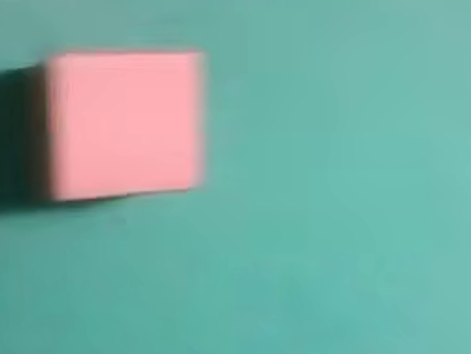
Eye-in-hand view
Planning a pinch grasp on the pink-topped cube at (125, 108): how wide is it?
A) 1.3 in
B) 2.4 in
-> A)
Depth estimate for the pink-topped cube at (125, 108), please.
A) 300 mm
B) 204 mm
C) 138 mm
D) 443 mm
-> B)
